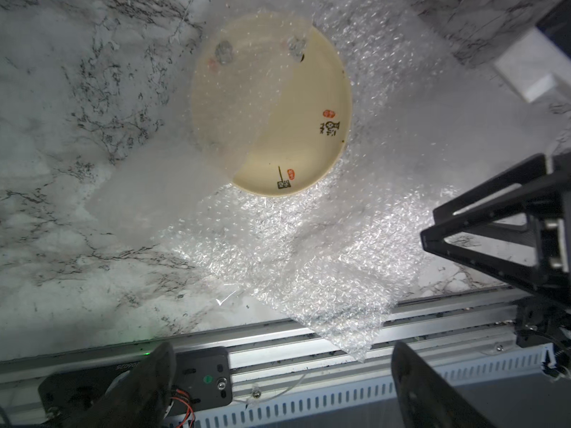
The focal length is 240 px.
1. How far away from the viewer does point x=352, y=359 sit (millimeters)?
317 mm
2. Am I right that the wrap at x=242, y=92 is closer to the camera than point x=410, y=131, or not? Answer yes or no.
yes
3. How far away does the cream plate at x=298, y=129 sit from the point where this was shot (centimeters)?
24.9 cm
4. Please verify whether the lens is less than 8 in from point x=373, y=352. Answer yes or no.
no
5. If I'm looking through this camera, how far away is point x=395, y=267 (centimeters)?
30.0 cm
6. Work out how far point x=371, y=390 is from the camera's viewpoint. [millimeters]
333 mm
